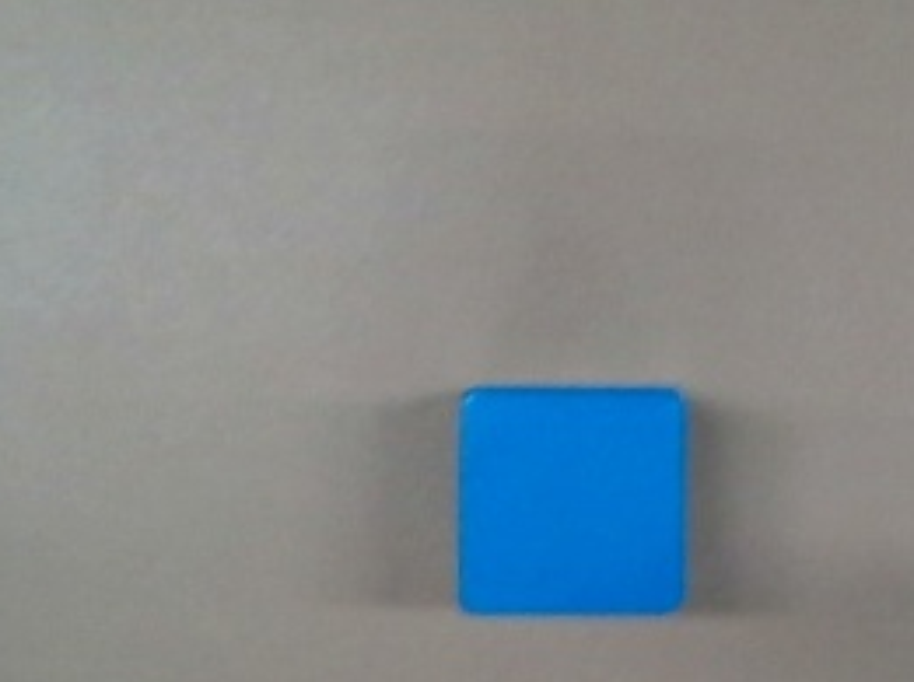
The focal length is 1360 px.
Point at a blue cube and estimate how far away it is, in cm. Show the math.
Location: (576, 473)
Endpoints: (460, 500), (684, 500)
Apparent size = 684 − 460 = 224 px
Real size ≈ 4.8 cm
Depth = focal length × real size / apparent size = 1360 × 4.8 / 224 = 29.1 cm
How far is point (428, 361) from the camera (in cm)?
34.2
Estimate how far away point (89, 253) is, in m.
0.339
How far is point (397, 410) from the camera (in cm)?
34.2
